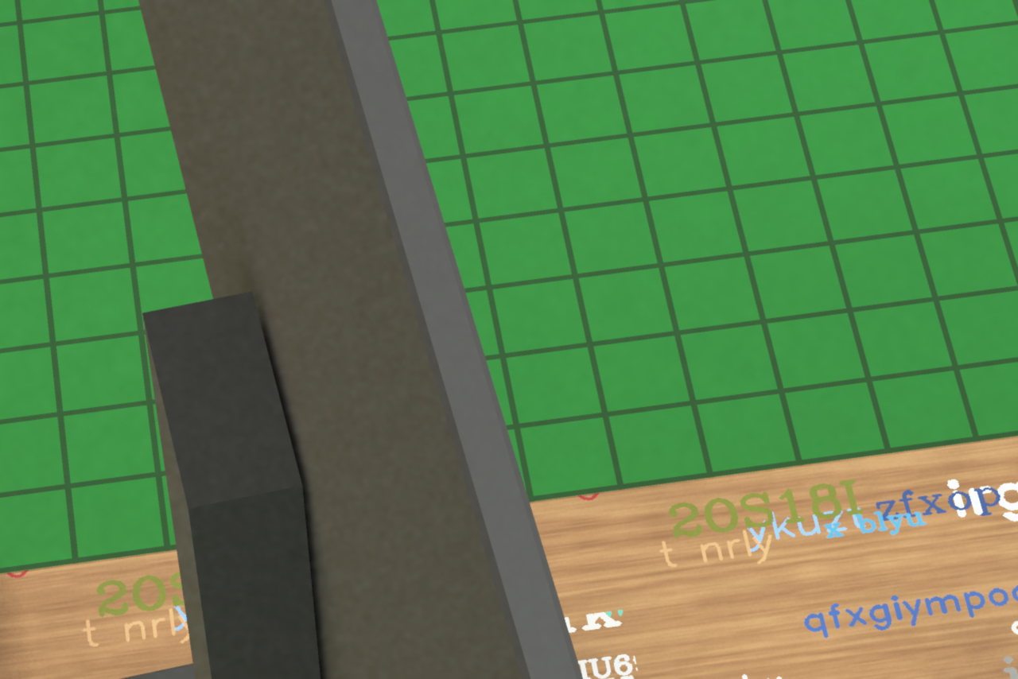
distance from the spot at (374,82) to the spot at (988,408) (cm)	168
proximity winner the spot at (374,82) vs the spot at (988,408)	spot at (374,82)
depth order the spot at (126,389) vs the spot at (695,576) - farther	spot at (126,389)
